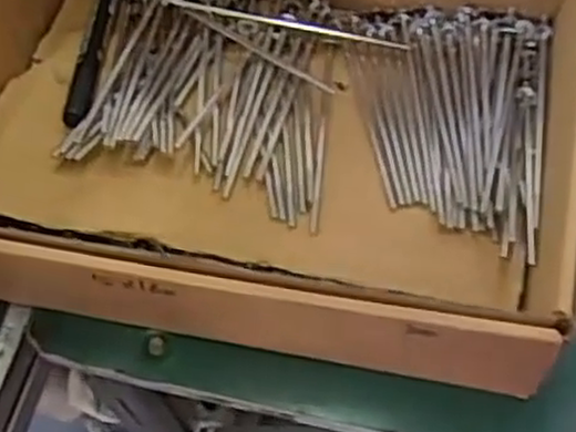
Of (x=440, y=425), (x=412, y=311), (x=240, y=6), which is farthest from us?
(x=240, y=6)

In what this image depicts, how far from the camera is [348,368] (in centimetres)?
46.7

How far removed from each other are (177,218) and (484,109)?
0.656ft

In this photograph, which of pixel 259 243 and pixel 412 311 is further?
pixel 259 243

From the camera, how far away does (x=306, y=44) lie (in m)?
0.54

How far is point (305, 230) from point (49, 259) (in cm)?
13.8

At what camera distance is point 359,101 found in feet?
1.71

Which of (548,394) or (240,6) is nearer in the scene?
(548,394)

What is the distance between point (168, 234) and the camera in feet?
1.50

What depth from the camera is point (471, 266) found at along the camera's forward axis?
45.7cm

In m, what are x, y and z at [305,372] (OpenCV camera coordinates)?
(0.010, 0.091, 0.469)

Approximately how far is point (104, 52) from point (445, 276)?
0.880 ft

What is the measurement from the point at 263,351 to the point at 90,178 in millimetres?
144

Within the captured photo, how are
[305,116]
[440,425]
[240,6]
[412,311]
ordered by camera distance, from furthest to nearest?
[240,6] → [305,116] → [440,425] → [412,311]

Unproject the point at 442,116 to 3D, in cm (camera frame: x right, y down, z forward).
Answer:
(9.6, -6.1, 50.8)

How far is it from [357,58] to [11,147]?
0.23 meters

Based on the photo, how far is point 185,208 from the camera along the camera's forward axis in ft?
1.53

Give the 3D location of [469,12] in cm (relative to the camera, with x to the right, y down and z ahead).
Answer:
(11.8, -13.2, 54.0)

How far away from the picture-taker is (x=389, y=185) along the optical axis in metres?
0.48

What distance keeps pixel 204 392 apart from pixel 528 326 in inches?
7.58

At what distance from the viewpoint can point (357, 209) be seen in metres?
0.47

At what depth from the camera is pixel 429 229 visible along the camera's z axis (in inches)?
18.35

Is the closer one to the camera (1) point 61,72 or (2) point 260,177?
(2) point 260,177
